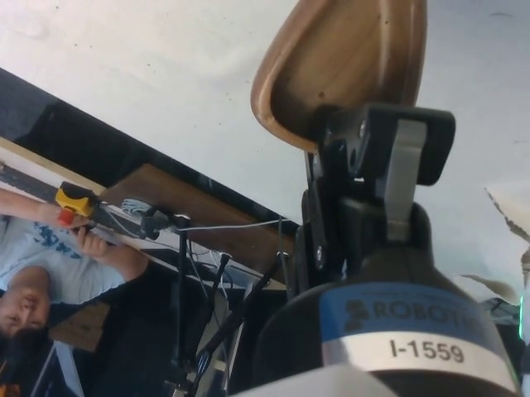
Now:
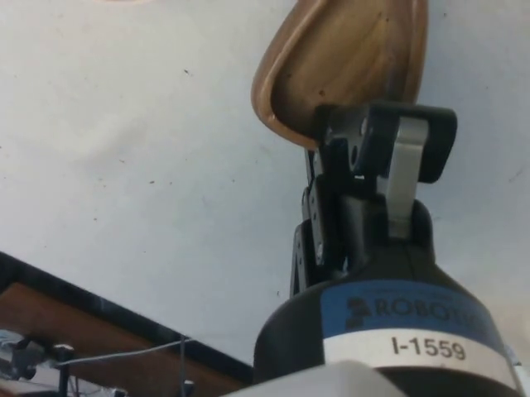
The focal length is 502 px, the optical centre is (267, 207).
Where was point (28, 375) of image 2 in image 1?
[153, 236]
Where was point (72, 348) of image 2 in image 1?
[189, 218]
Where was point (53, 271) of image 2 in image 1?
[182, 160]
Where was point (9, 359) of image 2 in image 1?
[139, 223]
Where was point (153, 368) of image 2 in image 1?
[255, 239]
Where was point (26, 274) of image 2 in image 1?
[154, 157]
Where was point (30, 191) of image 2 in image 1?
[170, 99]
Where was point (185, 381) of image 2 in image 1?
[283, 253]
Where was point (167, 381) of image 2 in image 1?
[266, 251]
